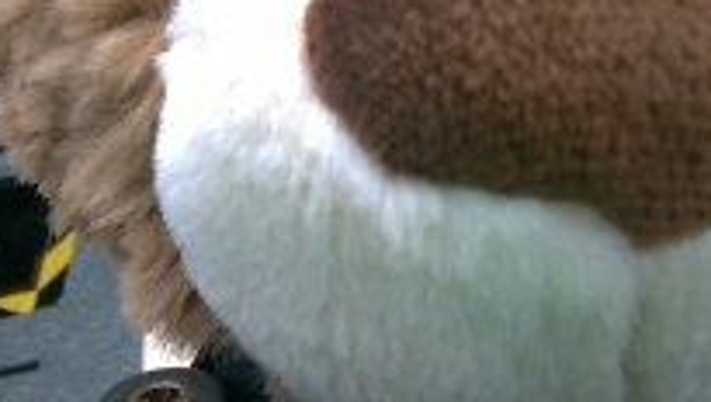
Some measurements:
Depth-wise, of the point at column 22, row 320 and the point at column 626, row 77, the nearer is the point at column 626, row 77.
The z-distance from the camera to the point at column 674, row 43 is 0.05 m.
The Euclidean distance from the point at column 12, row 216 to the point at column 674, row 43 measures 1.58 m.
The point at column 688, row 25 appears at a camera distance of 0.05 m.
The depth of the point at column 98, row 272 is 1.37 m.
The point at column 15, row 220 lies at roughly 1.48 m from the camera.
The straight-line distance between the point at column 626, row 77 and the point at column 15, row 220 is 1.57 m.
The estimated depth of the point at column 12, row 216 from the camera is 1.49 m.
